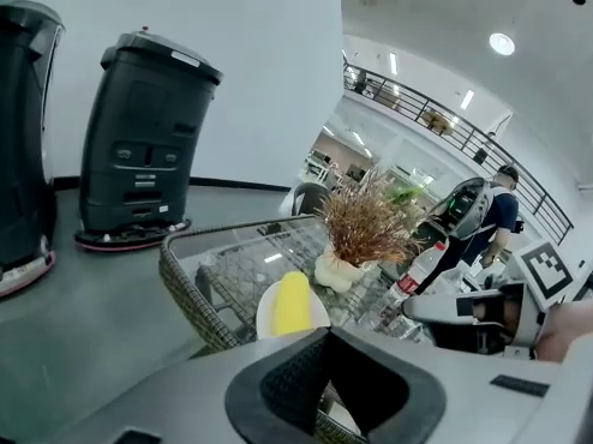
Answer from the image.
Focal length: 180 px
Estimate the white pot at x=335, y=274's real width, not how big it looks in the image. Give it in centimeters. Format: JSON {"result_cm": 9.5}
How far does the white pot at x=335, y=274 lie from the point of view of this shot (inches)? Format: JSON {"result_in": 15.2}
